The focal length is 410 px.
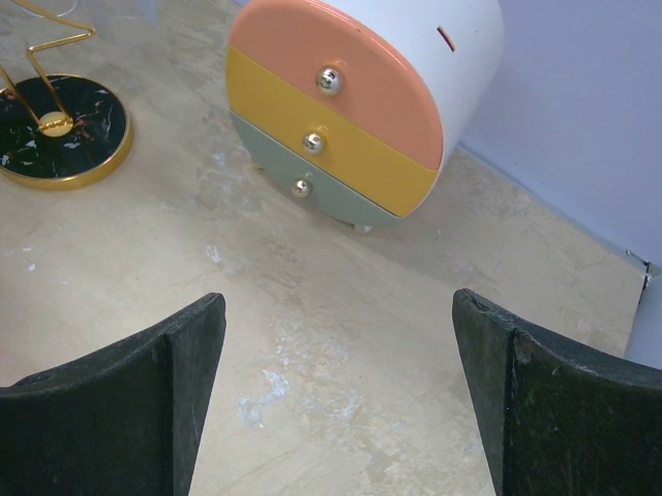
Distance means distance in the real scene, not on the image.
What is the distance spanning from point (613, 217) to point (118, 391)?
0.672 meters

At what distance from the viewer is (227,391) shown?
0.408m

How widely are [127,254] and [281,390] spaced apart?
22.3 centimetres

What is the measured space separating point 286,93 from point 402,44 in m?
0.118

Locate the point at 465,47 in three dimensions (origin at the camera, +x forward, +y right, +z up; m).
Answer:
(0.336, 0.107, 0.172)

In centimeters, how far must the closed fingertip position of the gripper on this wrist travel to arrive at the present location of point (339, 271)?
33.5

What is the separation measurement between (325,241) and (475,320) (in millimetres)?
379

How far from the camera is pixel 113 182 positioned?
471 millimetres

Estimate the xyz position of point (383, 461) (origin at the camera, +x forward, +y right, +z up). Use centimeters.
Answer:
(41.1, 4.6, -21.2)

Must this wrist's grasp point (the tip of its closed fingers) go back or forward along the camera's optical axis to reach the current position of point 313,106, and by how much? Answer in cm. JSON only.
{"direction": "forward", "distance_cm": 20.8}

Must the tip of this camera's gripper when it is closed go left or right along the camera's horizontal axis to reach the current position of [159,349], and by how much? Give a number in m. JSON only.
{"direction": "left", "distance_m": 0.042}

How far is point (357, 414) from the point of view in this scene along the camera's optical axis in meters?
0.424

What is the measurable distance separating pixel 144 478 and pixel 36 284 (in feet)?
1.371

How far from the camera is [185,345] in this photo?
0.112 metres

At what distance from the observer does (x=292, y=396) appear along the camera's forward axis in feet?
1.372

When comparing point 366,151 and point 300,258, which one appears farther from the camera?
point 300,258

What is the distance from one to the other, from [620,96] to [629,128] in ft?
0.147

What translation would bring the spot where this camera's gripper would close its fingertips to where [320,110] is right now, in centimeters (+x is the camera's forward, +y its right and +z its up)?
(20.7, -1.5, 14.2)

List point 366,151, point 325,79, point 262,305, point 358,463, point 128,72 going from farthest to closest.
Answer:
point 128,72, point 262,305, point 358,463, point 366,151, point 325,79

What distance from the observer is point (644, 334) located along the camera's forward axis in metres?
0.532

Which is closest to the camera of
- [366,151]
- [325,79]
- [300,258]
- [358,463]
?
[325,79]

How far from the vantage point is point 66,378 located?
2.90 inches

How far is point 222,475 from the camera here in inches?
14.86

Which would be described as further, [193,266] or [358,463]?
[193,266]

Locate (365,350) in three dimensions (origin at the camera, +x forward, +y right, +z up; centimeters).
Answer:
(45.3, 3.1, -10.9)

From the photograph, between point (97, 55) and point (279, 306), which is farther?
point (97, 55)

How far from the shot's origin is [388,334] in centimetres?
46.6
